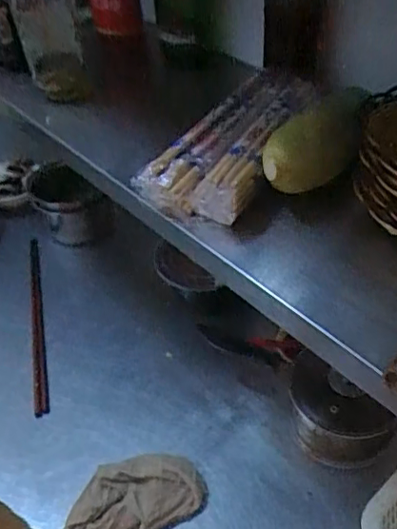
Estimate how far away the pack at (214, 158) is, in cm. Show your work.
Edge pixels: (159, 211), (311, 83)
Real span ≈ 20.7 cm
Span in pixels = √((311 − 159)² + (211 − 83)²) = 199 px
Focal length ≈ 550 px
Distance = focal length × real span / span in pixels = 550 × 20.7 / 199 = 57.2 cm
